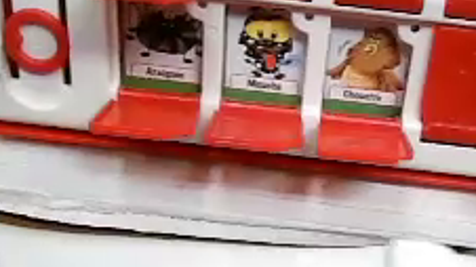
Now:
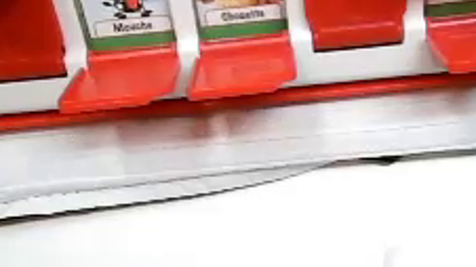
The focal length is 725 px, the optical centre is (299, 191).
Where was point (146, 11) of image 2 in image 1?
[280, 74]
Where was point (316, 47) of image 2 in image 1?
[424, 137]
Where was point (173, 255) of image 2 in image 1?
out of view
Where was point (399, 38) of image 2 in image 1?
out of view
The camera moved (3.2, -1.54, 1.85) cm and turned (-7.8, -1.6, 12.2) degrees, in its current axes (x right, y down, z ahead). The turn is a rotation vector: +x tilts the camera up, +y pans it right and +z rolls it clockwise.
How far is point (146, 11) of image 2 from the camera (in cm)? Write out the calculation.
In image 1: (280, 74)
Lens distortion: small
With the camera's turn undone = (280, 74) rotated by (7.8, 1.6, -12.2) degrees = (264, -25)
Shift in x = 264 − 146 = 118 px
Pixels from centre = 264 − 299 = -35 px
Depth = (focal length × move right − pixels from centre × move ahead) / shift = (725 × 3.2 − (-35) × 1.85) / 118 = (2320 − (-64.75)) / 118 = 2384.75 / 118 = 20.2 cm
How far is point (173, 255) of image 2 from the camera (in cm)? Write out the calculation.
In image 1: out of view, so can't triangulate
Depth by eye ≈ 22.8 cm
